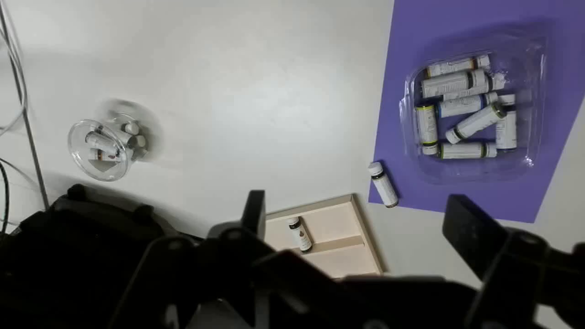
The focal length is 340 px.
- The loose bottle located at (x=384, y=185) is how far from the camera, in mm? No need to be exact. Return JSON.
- {"answer_mm": 546}
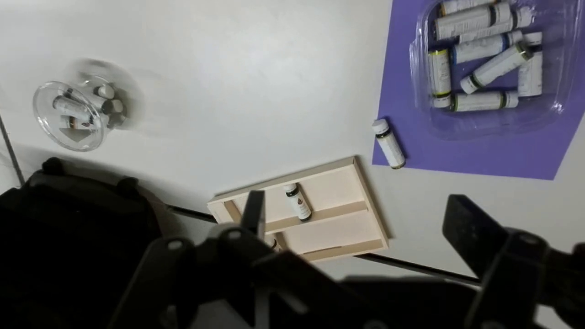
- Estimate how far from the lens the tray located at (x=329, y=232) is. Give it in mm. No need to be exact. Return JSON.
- {"answer_mm": 621}
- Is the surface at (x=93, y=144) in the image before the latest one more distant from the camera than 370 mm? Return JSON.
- {"answer": true}
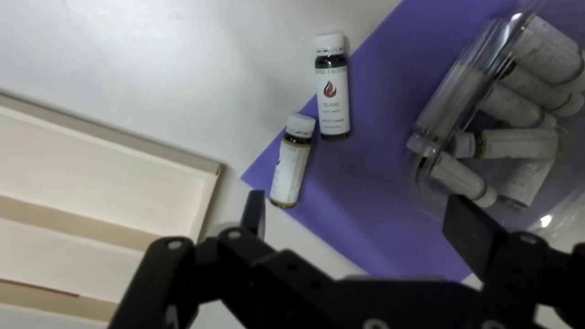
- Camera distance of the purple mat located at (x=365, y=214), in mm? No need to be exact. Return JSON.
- {"answer_mm": 323}
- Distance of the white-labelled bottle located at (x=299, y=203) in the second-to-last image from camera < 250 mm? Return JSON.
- {"answer": false}
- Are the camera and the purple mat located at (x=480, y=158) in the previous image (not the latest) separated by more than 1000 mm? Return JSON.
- {"answer": false}
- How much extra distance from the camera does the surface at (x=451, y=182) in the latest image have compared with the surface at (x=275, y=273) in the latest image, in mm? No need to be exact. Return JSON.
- {"answer_mm": 182}
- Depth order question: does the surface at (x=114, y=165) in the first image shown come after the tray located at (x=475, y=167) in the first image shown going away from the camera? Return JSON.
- {"answer": true}
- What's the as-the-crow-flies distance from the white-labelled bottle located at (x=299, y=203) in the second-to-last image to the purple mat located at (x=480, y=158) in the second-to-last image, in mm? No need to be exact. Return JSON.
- {"answer_mm": 290}
